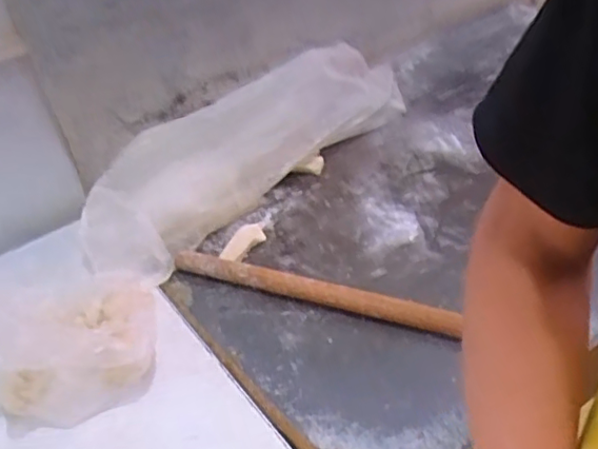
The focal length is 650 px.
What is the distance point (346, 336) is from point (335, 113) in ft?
1.50

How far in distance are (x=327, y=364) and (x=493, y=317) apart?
13.85 inches

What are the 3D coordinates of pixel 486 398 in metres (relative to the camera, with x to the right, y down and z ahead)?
(0.123, 0.114, 0.425)

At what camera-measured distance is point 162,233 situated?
0.91 meters

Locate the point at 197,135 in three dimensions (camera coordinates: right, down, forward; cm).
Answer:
(-15.3, -13.4, 97.2)

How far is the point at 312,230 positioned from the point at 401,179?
0.19 meters

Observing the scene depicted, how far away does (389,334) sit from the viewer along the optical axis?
30.67 inches

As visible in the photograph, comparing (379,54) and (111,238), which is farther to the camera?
(379,54)

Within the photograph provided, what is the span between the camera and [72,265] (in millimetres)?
925

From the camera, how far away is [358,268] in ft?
2.91

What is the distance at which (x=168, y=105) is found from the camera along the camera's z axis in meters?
1.06

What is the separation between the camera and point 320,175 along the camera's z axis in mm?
1076

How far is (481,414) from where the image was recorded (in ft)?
1.39

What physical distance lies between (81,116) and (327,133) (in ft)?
1.31

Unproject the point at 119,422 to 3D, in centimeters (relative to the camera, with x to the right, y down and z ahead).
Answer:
(-19.1, 21.0, 68.1)

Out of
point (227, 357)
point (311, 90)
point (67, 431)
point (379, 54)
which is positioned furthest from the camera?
point (379, 54)

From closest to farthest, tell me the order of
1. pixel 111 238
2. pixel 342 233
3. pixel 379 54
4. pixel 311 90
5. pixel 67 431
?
pixel 67 431 < pixel 111 238 < pixel 342 233 < pixel 311 90 < pixel 379 54

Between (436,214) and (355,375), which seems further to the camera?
(436,214)

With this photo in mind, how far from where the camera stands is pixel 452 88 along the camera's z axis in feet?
4.48

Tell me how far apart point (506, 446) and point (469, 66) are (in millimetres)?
1174

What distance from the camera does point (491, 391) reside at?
426 millimetres

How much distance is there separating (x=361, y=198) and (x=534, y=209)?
0.61 metres
